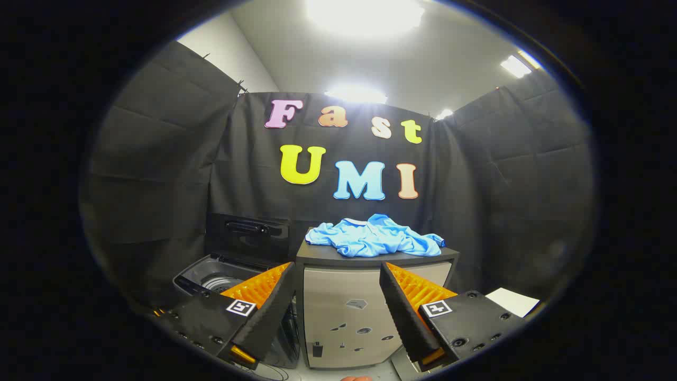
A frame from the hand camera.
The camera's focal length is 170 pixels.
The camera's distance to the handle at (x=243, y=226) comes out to 56.5 centimetres.
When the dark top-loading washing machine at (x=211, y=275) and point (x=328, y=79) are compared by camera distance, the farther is point (x=328, y=79).
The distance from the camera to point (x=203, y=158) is 83.5 centimetres.
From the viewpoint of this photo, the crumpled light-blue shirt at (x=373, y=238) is 39.6 centimetres away.
